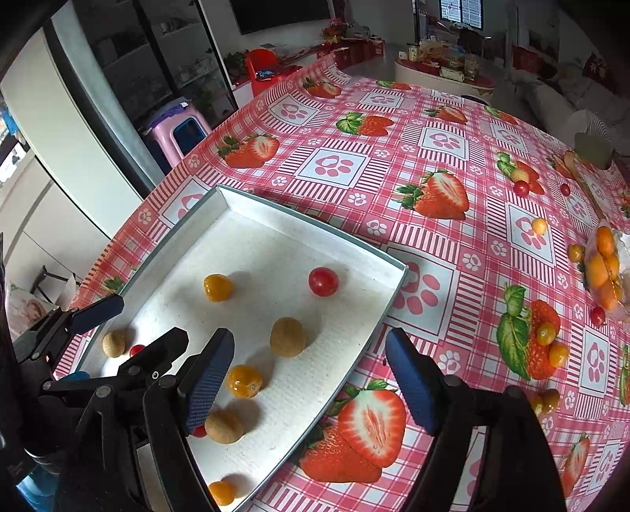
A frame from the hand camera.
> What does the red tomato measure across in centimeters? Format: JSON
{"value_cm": 2.3}
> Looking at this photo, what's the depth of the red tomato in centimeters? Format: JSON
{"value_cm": 17.6}
